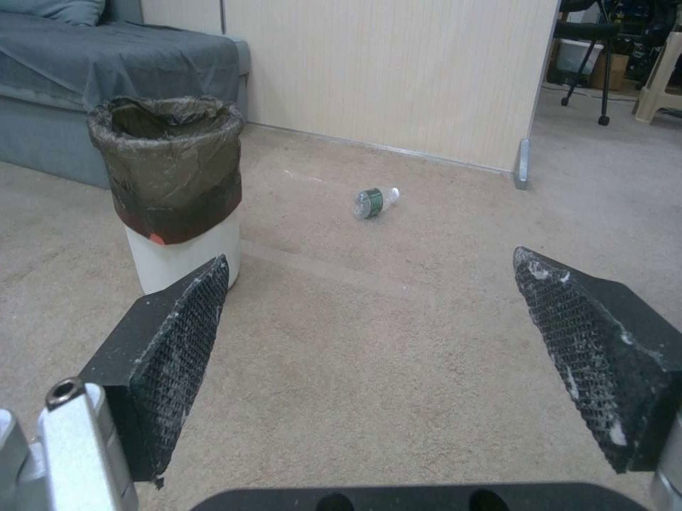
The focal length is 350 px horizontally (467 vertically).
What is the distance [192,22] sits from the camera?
1.54 m

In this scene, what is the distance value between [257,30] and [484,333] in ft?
4.37

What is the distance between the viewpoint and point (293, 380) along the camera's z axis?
1.835ft

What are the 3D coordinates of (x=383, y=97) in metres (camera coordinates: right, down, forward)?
(0.171, -0.505, 1.444)

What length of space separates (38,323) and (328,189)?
0.76 meters

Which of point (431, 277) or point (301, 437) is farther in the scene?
point (431, 277)

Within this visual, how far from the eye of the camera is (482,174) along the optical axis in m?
1.36

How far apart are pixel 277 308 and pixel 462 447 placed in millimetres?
373

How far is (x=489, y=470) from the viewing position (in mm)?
483

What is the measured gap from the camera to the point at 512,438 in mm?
520

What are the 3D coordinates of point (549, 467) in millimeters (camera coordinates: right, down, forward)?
(296, 223, 493)

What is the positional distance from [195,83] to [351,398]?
3.439 ft

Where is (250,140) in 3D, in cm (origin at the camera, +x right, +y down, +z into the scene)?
(-37.4, -36.1, 141.2)

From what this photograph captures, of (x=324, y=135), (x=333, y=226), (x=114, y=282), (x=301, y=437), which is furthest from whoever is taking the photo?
(x=324, y=135)

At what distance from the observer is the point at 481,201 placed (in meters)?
1.17

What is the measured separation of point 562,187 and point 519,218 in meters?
0.40

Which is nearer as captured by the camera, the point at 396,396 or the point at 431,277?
the point at 396,396

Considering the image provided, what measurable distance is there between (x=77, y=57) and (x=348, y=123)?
961mm

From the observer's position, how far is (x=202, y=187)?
58.2 cm

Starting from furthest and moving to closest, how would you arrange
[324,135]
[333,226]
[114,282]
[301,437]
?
[324,135] → [333,226] → [114,282] → [301,437]

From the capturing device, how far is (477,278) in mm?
823

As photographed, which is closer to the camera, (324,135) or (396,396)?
(396,396)

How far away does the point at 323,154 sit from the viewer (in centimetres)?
135.9
